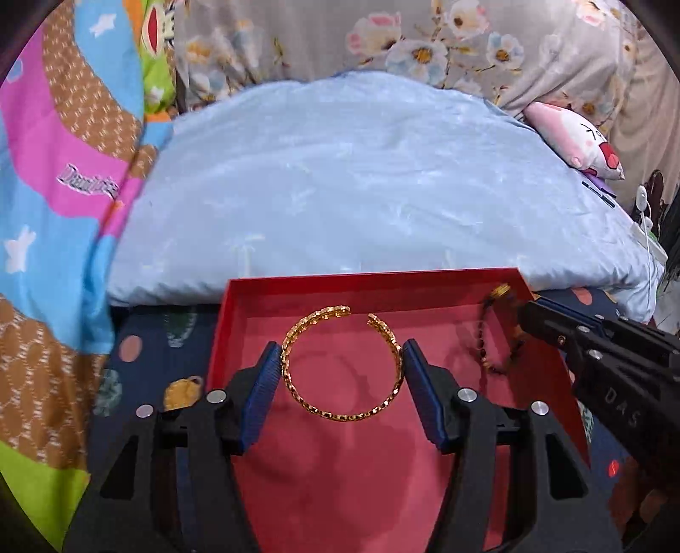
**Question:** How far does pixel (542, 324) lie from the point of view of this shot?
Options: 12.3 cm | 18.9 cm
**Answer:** 12.3 cm

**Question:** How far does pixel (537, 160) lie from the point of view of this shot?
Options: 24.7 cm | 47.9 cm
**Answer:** 47.9 cm

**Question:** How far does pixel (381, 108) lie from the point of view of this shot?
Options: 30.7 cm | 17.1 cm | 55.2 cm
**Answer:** 55.2 cm

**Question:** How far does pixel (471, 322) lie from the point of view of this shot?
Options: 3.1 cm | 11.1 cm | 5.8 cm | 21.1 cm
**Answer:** 21.1 cm

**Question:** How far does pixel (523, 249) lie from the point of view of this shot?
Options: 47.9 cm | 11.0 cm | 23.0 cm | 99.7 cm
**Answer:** 23.0 cm

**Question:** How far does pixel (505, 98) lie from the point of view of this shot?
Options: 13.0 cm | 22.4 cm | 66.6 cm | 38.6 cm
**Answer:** 66.6 cm

